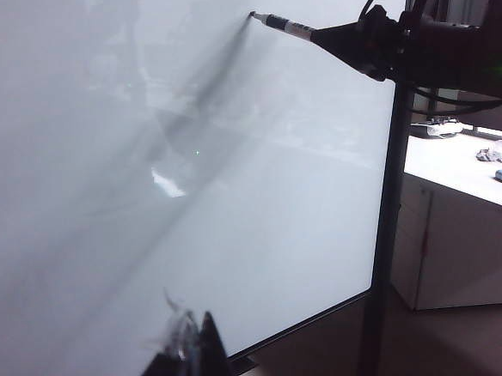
Robot, how far forward along the tool axis is the whiteboard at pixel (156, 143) from your fingertips? Answer: About 34.5 cm.
Give the horizontal offset in the image from the fingertips to the whiteboard. Answer: Left 8.4 cm.
